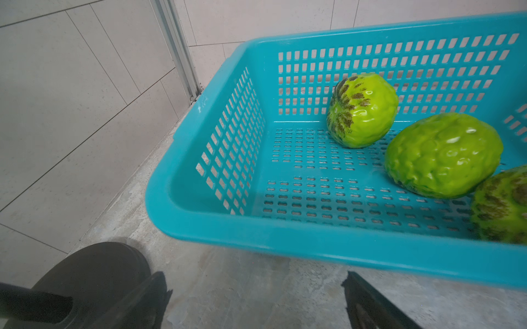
> Does the TCP fall short of the blue basket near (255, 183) after 0.24 m along its heading? Return JSON.
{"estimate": false}
> Please check if the fingers are aligned to the blue basket within 0.04 m. Return JSON.
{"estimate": true}
> Measure the sideways offset of the fruit near (365, 99) from the jaws. In m, please. Return JSON. Use signs: + is left.
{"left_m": -0.111}
